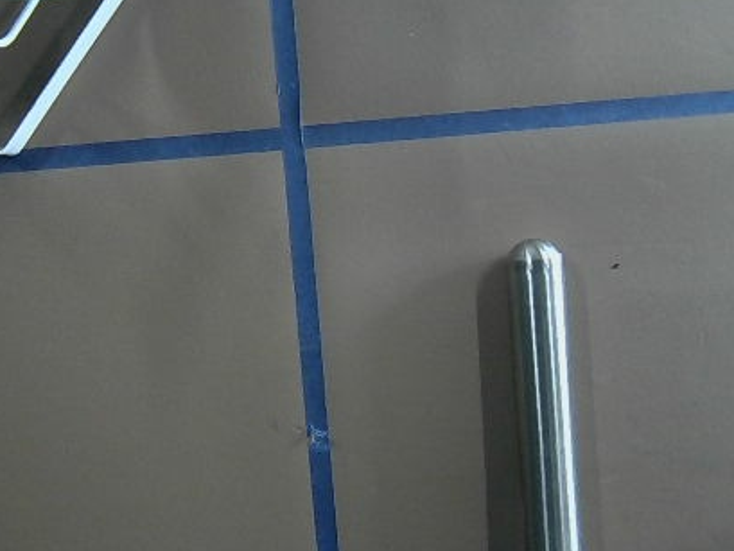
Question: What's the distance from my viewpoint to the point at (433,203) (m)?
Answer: 0.363

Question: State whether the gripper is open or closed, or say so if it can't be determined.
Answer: Can't tell; no gripper jaws clearly visible.

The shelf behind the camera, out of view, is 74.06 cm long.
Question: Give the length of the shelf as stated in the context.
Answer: 74.06 cm

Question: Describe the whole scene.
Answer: A shiny, round-ended metal cylinder lies on a plain brownish-grey surface, extending past the bottom edge of the photo. Two strips of blue tape cross on the surface, and part of a dark object with a pale edge shows in the top left corner.

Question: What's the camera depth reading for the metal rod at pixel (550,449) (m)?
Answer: 0.359

